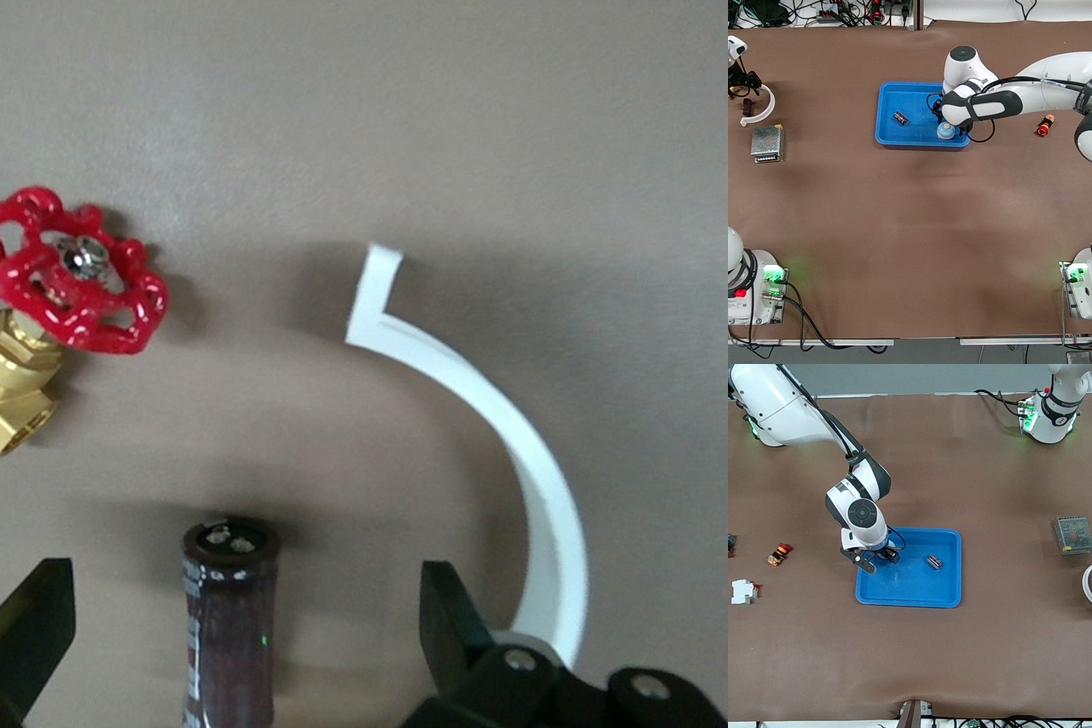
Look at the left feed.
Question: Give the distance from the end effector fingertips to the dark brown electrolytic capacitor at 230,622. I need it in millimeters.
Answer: 13

